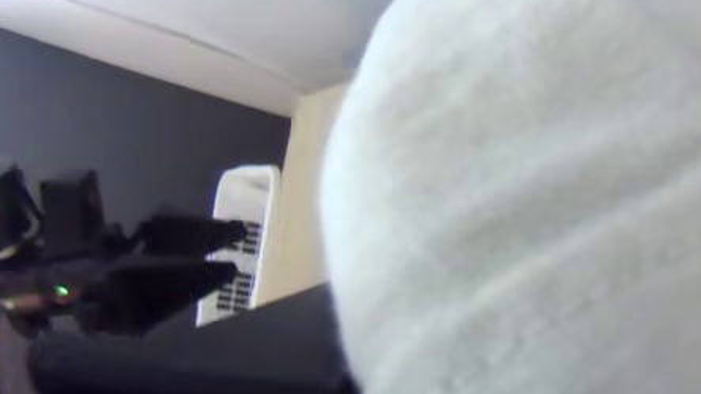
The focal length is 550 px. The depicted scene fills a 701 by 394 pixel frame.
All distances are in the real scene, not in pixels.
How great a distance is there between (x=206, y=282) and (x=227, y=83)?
1323mm

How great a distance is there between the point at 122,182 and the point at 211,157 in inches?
12.94

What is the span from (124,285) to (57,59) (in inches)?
62.72

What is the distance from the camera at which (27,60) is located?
1.56 metres

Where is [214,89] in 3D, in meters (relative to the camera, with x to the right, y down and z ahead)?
(-0.453, -0.340, 1.727)

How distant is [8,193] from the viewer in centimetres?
33.5

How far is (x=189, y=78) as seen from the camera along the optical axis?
5.445ft

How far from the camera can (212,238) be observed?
420 millimetres

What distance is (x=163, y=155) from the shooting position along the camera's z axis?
5.874 feet

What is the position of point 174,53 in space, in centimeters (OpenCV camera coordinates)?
(-48.0, -36.8, 137.1)

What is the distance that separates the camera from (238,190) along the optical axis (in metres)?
1.26

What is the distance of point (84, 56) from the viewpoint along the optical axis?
5.362 feet

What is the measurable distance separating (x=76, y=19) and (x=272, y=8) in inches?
26.67

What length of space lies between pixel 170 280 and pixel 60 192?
104mm

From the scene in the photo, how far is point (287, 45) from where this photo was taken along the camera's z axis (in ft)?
3.63

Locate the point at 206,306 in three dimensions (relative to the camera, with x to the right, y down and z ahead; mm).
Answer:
(-354, 269, 1281)

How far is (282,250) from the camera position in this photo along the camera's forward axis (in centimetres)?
87.4

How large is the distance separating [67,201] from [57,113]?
152.3 cm
